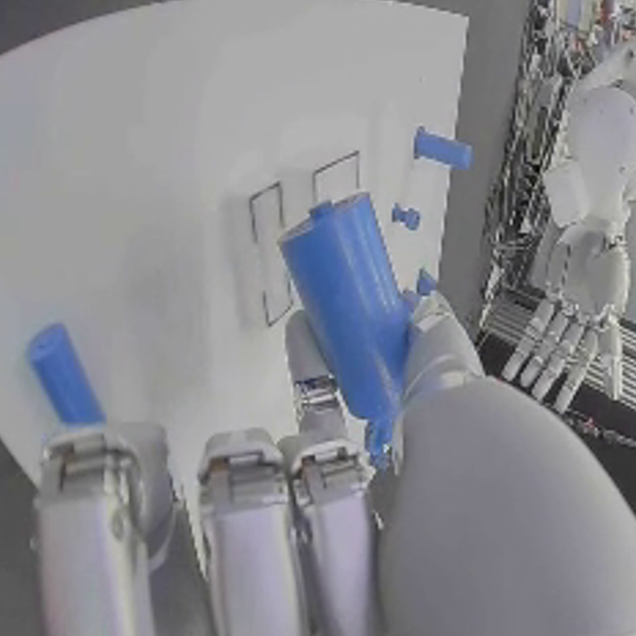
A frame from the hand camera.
[INFO] point (x=549, y=69) depth estimate: 58 centimetres
[INFO] depth reading for point (x=464, y=264): 56 centimetres
[INFO] depth reading for point (x=571, y=1): 58 centimetres
[INFO] far object point (x=472, y=239) vs point (x=508, y=215): Point (x=508, y=215)
[INFO] lens-to-point (x=206, y=127) distance: 14 centimetres
[INFO] viewer distance to point (x=489, y=89): 41 centimetres
